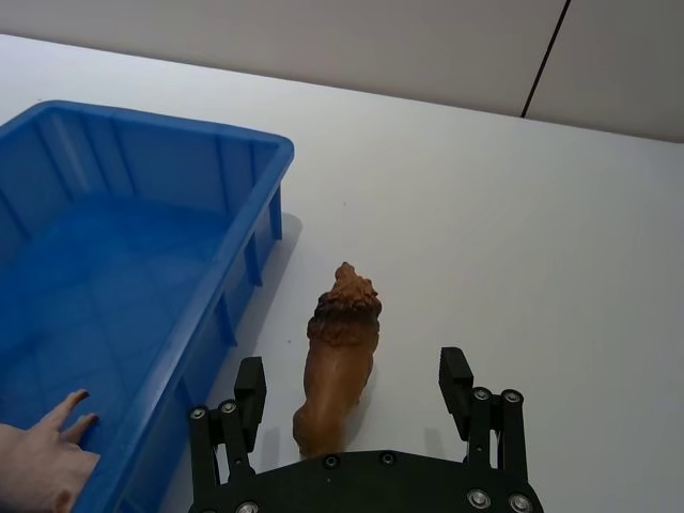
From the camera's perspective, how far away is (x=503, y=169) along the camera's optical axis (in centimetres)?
40.6

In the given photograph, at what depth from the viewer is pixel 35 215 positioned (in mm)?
285

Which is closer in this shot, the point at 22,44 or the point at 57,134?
the point at 57,134

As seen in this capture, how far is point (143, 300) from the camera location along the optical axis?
0.26 metres

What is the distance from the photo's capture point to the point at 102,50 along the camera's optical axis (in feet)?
1.73

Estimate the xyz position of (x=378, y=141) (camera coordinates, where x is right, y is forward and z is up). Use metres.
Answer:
(0.039, 0.422, 0.116)

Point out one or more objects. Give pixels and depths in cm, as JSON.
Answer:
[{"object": "brown fuzzy doll", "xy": [339, 358], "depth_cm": 18.6}, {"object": "pale doll", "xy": [37, 455], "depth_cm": 16.5}]

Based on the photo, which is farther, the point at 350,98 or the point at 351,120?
the point at 350,98

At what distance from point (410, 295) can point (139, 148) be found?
0.703 ft

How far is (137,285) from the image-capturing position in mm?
271

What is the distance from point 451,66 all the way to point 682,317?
33.4cm

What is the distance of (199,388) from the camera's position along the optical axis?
20.5 centimetres

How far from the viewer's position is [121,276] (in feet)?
0.90

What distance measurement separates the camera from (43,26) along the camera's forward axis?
0.52 m

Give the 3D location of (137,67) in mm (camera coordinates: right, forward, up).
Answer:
(-239, 493, 224)

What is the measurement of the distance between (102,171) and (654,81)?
54.4 cm

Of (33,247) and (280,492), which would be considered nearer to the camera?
(280,492)

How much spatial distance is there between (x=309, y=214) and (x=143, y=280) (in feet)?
0.43
